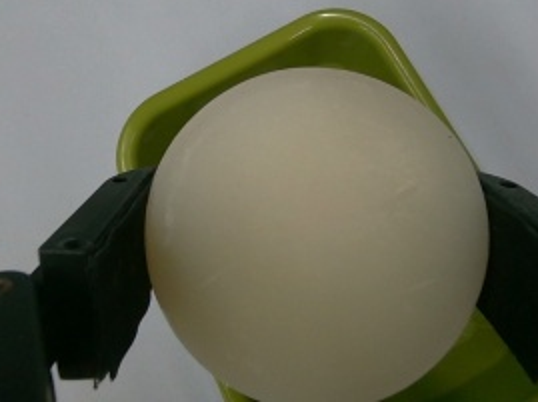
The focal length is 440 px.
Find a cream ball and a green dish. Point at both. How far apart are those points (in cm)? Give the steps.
Cream ball: pixel (319, 217), depth ≈ 7.1 cm
Green dish: pixel (337, 39), depth ≈ 13.4 cm
Gap in the image plane ≈ 4.9 cm
Depth gap = 13.4 − 7.1 = 6.3 cm
Total distance = √(gap in the image plane² + depth gap²) = √(4.9² + 6.3²) = 8.0 cm
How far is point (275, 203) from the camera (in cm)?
7.2
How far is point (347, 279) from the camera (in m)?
0.07
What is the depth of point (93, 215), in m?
0.07
